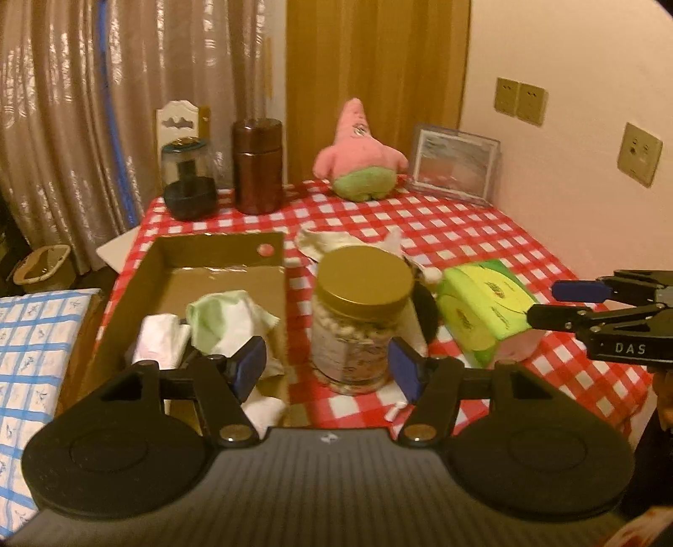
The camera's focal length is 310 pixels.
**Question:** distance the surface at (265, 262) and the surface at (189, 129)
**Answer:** Around 85.3 centimetres

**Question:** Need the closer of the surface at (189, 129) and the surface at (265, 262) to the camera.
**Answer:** The surface at (265, 262)

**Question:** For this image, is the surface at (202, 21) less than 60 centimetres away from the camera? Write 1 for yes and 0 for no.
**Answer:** 0

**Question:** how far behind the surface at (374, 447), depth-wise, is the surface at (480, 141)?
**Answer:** Around 60.1 centimetres

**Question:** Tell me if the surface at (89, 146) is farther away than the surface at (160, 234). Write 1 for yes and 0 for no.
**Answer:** 1

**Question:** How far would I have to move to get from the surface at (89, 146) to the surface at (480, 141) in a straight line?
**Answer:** Around 172.3 centimetres

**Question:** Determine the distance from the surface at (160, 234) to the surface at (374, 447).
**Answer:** Around 63.2 centimetres

